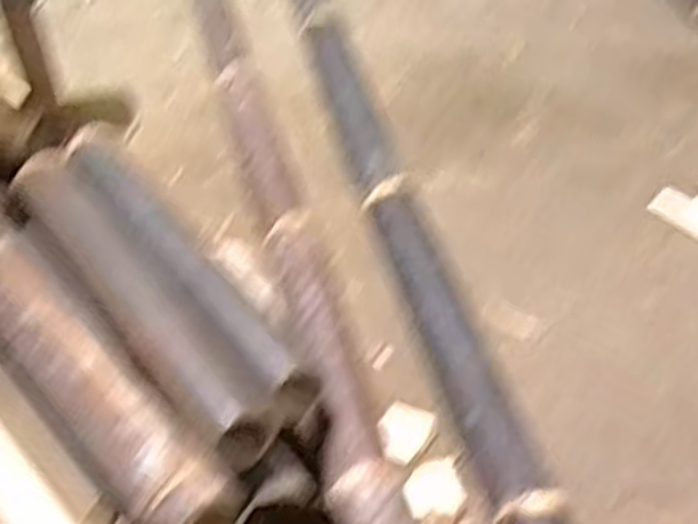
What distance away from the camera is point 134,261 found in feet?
3.420

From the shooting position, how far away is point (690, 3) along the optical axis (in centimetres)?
172.3

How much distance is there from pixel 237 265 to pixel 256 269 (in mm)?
25

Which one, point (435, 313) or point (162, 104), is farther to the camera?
point (162, 104)

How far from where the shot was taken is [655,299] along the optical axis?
122.1 cm

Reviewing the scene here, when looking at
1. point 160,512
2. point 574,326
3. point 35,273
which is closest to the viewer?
point 160,512

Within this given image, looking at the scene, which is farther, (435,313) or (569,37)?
(569,37)

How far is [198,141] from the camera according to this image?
145.5 centimetres

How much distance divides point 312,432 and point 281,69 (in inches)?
28.04

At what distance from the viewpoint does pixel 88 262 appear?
104.1 cm

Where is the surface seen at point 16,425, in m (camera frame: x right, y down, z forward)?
(-0.313, 0.154, 0.885)

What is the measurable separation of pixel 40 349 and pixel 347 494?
335mm

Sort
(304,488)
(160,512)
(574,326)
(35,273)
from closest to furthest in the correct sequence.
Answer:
1. (160,512)
2. (304,488)
3. (35,273)
4. (574,326)

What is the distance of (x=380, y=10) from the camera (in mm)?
1683

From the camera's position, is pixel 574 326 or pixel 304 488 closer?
pixel 304 488

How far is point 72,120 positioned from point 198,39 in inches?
18.89

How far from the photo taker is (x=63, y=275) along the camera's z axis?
100.6 cm

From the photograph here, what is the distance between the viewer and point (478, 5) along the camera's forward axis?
1744 mm

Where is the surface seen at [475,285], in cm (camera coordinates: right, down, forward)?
(15.9, 2.9, 120.7)

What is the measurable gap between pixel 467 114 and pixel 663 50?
1.342 ft

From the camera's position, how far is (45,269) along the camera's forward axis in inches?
40.00

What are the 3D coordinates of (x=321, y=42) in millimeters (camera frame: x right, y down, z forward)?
(-43, -346, 1495)

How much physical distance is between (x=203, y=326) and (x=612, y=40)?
1.031m
